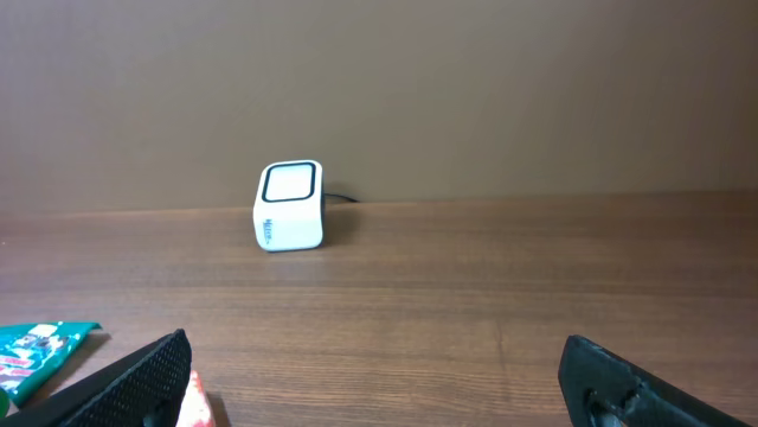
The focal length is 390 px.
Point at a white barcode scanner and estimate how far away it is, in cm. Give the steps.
Pixel: (288, 208)
Edge pixels: (254, 205), (323, 205)
Apparent size = 323 - 254 = 69 px
True size ≈ 9.4 cm
Distance from the camera = focal length · true size / apparent size = 390 · 9.4 / 69 = 53.1 cm
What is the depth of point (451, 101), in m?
0.561
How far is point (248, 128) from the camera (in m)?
0.609
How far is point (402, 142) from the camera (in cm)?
59.5
